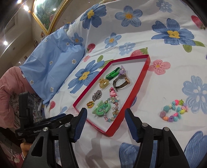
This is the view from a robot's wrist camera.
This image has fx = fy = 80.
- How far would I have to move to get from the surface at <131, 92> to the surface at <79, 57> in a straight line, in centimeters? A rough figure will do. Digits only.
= 67
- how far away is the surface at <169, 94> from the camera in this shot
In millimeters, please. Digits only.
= 140
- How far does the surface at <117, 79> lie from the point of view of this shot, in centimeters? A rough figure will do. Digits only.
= 29
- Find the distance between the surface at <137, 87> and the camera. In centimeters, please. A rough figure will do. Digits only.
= 20
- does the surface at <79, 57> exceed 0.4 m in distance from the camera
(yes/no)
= yes
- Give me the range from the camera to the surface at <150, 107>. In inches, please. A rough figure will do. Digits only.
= 6
